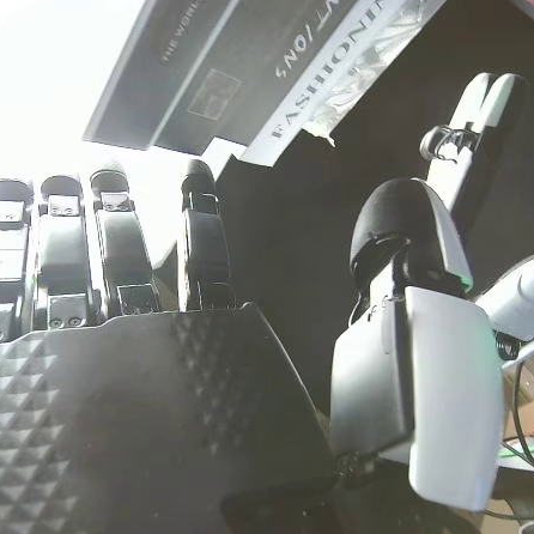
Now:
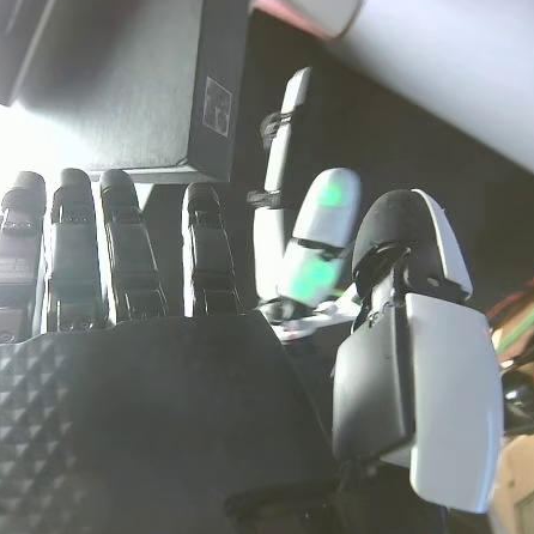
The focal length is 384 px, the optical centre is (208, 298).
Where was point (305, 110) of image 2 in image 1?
[501, 133]
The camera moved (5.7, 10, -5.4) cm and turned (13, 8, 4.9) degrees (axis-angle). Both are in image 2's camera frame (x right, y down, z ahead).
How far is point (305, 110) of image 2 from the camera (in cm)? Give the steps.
In image 1: (501, 133)
Lens distortion: too large to triangulate
Estimated depth ≈ 32.0 cm
